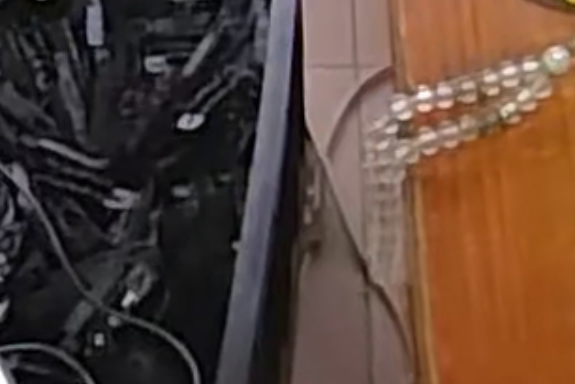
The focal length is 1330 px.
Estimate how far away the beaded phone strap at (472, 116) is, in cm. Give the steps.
Edges: (368, 151), (574, 57)
Real size ≈ 7.0 cm
Apparent size = √((574 - 368)² + (151 - 57)²) = 226 px
Distance = focal length · real size / apparent size = 1330 · 7.0 / 226 = 41.2 cm
